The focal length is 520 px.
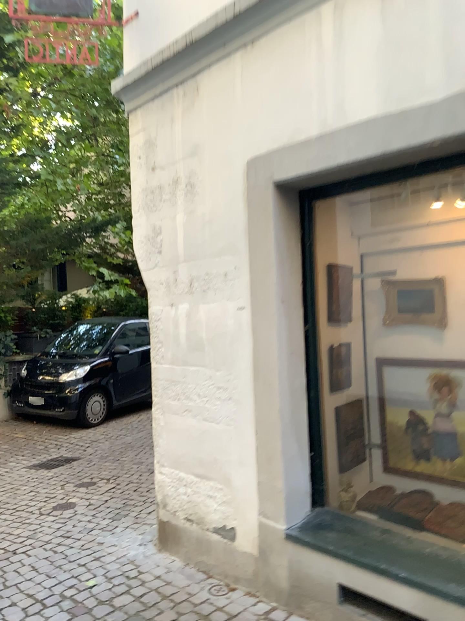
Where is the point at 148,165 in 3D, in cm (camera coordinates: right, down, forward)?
(-52, -86, 322)

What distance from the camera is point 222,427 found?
2.73 m

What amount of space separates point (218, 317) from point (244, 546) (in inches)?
45.6

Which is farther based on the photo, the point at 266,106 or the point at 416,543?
the point at 266,106

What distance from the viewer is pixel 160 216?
314cm

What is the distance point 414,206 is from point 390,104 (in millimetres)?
877

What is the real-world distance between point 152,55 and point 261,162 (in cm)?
109

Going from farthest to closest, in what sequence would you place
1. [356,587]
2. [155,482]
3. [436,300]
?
[155,482], [436,300], [356,587]

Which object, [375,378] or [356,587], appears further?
[375,378]

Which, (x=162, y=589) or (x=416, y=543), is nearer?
(x=416, y=543)

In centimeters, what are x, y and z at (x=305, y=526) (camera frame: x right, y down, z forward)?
(34, 103, 241)

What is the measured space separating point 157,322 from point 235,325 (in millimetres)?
641

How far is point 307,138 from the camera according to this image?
230cm

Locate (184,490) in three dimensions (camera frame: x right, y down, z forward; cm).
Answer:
(-28, 108, 302)

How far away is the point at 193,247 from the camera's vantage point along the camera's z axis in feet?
9.53

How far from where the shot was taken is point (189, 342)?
2.94 meters

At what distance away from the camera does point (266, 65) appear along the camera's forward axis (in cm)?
248

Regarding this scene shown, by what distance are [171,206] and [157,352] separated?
34.4 inches

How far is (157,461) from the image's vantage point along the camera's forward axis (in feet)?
10.5

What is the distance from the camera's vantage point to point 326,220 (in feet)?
9.22

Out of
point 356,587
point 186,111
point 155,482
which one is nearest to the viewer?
point 356,587

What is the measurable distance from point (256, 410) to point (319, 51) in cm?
166

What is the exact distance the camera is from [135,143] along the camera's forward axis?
130 inches
